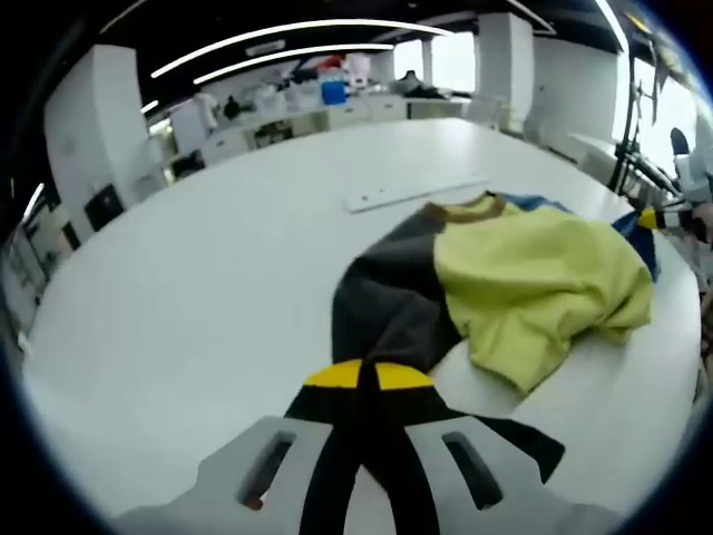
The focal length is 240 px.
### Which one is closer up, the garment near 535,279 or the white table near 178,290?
garment

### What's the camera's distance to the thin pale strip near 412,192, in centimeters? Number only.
34.5

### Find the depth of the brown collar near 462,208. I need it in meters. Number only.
0.290

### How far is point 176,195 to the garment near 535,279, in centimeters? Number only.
79.3

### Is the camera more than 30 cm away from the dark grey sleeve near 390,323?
No

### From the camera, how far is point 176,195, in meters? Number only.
0.503

